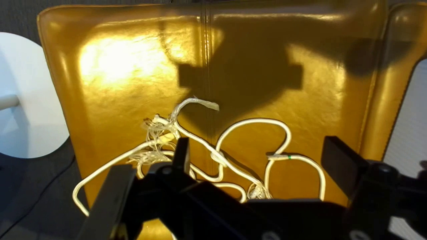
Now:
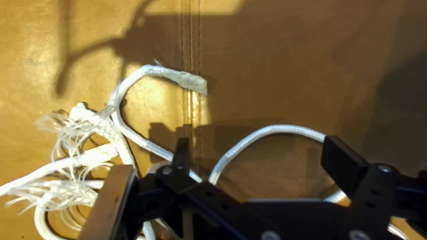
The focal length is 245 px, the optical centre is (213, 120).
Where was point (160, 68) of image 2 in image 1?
[196, 99]
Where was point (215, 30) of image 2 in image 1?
[221, 80]
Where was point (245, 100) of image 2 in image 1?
[236, 112]
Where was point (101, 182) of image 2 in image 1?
[168, 152]
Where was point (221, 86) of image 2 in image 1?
[224, 106]
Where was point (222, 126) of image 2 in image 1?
[226, 124]
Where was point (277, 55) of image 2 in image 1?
[251, 91]
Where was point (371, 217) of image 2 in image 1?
on the gripper
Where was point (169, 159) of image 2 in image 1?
[200, 140]
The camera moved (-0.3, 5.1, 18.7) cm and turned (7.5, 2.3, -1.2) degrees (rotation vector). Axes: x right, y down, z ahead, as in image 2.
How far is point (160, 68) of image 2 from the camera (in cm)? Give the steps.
Match in image 1: (196, 99)
Lens distortion: small
Corrected for the turn = (196, 99) rotated by (-7.5, -2.3, 1.2) degrees = (186, 131)
Parallax in y = 131 − 68 = 63 px
Pixels from centre = 131 − 120 = 11 px
Depth = (focal length × move down − pixels from centre × move ahead) ÷ parallax = (245 × 5.1 − 11 × 18.7) ÷ 63 = (1249.5 − 205.7) ÷ 63 = 1043.8 ÷ 63 = 16.6 cm
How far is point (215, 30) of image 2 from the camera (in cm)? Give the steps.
Match in image 1: (221, 80)
Lens distortion: small
Corrected for the turn = (221, 80) rotated by (-7.5, -2.3, 1.2) degrees = (212, 113)
Parallax in y = 113 − 30 = 83 px
Pixels from centre = 113 − 120 = -7 px
Depth = (focal length × move down − pixels from centre × move ahead) ÷ parallax = (245 × 5.1 − (-7) × 18.7) ÷ 83 = (1249.5 − (-130.9)) ÷ 83 = 1380.4 ÷ 83 = 16.6 cm
